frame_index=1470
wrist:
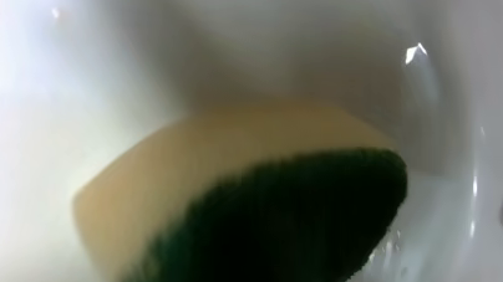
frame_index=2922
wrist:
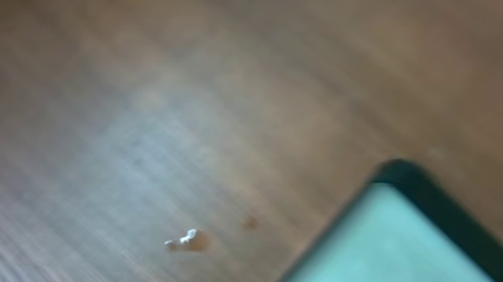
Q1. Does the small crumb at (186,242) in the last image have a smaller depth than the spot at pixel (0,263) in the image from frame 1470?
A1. no

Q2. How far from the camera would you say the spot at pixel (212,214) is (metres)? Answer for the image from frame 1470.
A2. about 0.080 m

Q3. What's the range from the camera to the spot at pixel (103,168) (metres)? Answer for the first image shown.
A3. about 0.078 m

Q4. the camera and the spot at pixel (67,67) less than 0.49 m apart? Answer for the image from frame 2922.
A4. yes

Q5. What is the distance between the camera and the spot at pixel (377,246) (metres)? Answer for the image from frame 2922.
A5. about 0.301 m

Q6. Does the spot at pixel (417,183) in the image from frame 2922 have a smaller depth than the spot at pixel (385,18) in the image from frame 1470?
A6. no

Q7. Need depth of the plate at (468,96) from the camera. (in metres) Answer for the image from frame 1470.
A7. about 0.107 m

